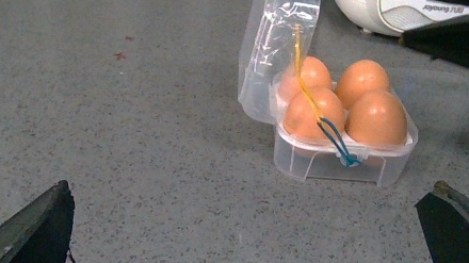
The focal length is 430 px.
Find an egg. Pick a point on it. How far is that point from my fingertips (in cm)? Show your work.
Where the fingertips would meet: at (245, 197), depth ~ 10.2 cm
Egg: at (375, 119), depth ~ 29.1 cm
Forward = object depth - fingertip depth = 29.1 - 10.2 = 18.9 cm
Right of the fingertips ~ 10.6 cm
Down from the fingertips ~ -1.3 cm
Total distance = sqrt(forward**2 + right**2 + down**2) = sqrt(18.9**2 + 10.6**2 + (-1.3)**2) = 21.7 cm
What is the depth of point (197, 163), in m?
0.318
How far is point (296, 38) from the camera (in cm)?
25.9
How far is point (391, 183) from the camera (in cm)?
30.9
